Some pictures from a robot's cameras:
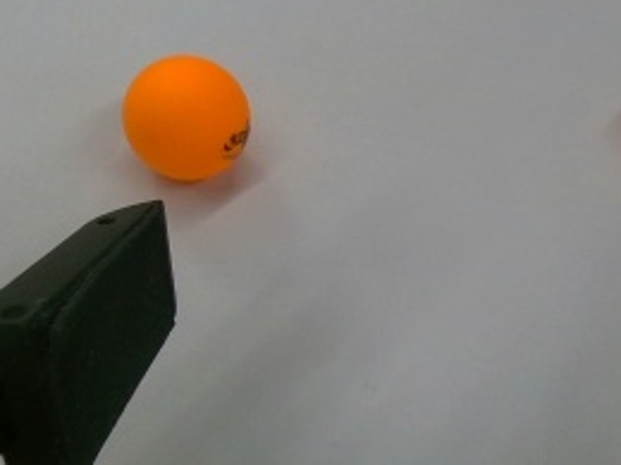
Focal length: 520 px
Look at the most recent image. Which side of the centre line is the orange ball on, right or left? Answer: Left
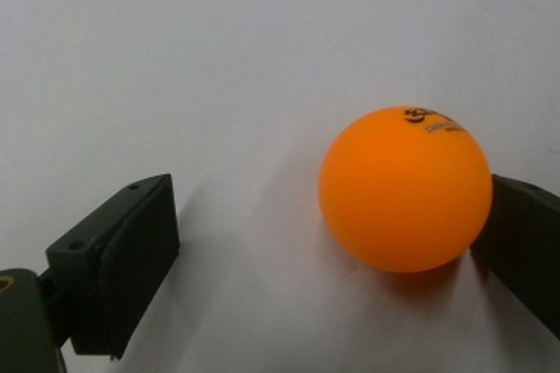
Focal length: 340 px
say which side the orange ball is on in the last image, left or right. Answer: Right
